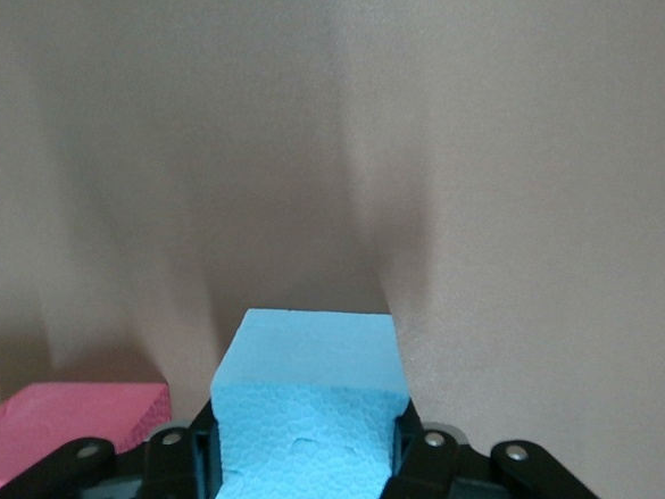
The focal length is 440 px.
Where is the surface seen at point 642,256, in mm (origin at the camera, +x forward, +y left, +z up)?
(174, -126, -3)

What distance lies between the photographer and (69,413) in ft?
0.553

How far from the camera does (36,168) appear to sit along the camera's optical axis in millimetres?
173

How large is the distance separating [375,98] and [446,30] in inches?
1.38

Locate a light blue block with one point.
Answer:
(309,416)

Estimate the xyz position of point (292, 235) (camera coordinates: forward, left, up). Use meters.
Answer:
(0.176, 0.016, 0.005)

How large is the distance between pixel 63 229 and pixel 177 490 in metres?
0.129

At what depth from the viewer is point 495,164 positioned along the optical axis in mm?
168

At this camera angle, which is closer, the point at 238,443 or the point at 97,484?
the point at 97,484

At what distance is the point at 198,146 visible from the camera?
169mm

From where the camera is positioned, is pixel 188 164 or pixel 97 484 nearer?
pixel 97 484

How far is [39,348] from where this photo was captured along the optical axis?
0.188 metres

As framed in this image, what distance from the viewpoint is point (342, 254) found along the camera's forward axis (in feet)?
0.580

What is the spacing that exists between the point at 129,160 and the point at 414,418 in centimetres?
13.9

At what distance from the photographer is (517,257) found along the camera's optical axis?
17.5cm

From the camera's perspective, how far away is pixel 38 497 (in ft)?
0.309

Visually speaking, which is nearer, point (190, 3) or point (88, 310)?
point (190, 3)

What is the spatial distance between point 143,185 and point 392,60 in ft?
0.349
